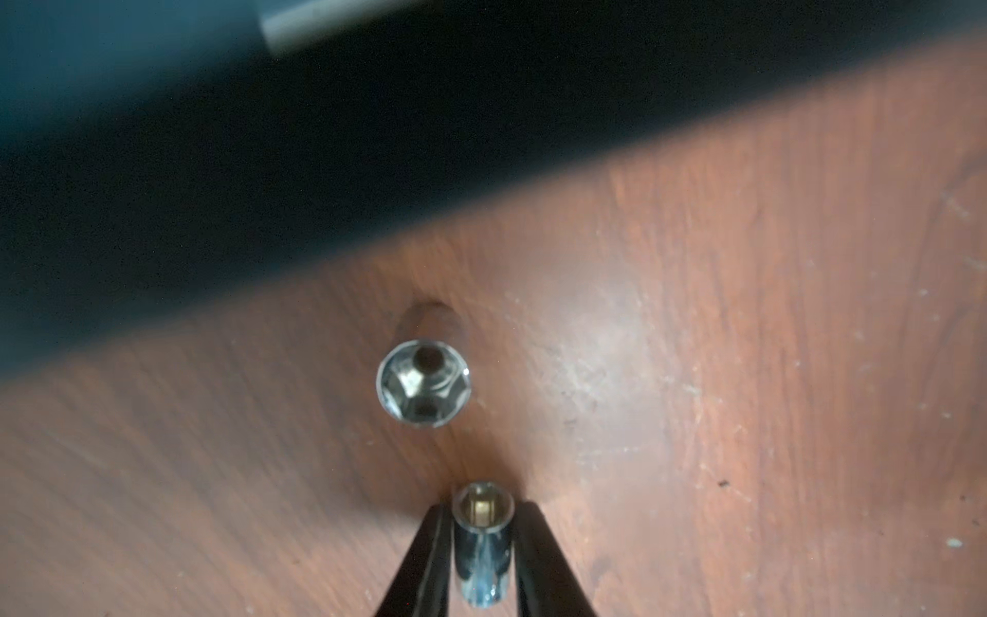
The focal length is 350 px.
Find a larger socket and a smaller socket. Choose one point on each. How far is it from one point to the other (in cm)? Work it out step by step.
Larger socket: pixel (423, 383), depth ≈ 6.8 cm
Smaller socket: pixel (483, 545), depth ≈ 7.9 cm
Difference across the image ≈ 3.8 cm
Depth difference = 7.9 - 6.8 = 1.1 cm
Distance = √(difference across the image² + depth difference²) = √(3.8² + 1.1²) = 4.0 cm
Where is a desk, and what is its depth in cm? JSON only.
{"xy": [748, 268], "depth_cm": 8.4}
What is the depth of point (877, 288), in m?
0.088
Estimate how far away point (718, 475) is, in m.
0.104
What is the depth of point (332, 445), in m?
0.090
